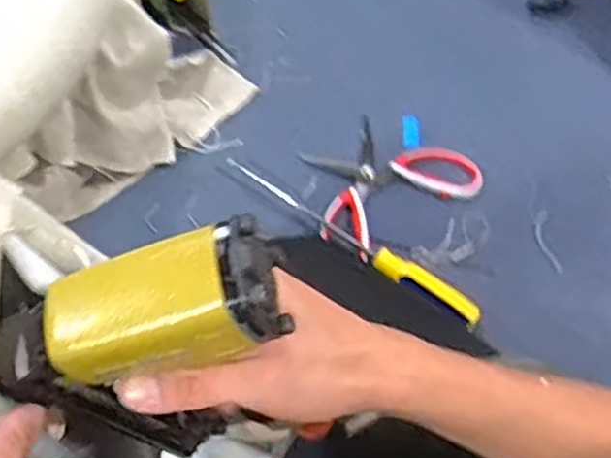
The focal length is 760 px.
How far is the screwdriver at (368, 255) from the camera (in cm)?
79.0
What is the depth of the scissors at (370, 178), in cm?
81.8
